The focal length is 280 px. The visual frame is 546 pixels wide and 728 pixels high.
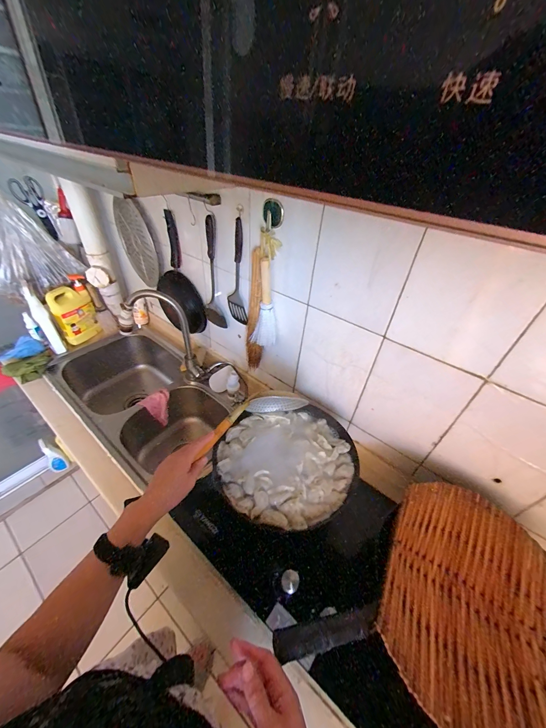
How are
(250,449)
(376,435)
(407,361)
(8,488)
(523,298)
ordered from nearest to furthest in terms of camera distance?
(523,298) → (407,361) → (250,449) → (376,435) → (8,488)

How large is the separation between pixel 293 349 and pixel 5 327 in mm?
1149

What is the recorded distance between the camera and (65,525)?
1.349 metres

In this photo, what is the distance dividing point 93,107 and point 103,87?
12.6 centimetres

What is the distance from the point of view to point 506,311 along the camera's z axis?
448mm

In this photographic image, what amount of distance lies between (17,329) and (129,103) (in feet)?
3.239

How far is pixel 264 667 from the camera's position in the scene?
13.26 inches

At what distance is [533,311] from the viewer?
42.7 centimetres

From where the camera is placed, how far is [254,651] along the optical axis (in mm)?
351

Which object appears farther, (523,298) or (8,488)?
(8,488)

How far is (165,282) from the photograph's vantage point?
3.290 ft

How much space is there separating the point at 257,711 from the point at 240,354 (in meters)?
0.867

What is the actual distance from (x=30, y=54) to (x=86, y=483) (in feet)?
5.548

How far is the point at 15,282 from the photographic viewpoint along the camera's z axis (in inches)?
38.37

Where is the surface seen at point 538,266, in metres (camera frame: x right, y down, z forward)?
(0.382, -0.140, 0.396)

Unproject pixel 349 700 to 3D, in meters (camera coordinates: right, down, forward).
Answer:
(0.136, 0.602, 0.492)

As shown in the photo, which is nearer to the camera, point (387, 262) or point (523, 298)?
point (523, 298)

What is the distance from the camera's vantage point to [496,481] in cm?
60.4

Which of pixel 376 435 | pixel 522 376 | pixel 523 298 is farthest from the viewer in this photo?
pixel 376 435

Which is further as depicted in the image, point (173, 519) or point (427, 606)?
point (173, 519)

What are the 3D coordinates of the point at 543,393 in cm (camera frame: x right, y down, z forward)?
(46.4, 5.0, 47.3)

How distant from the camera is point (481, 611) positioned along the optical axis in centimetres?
47.2

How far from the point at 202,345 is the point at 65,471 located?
114.2 centimetres
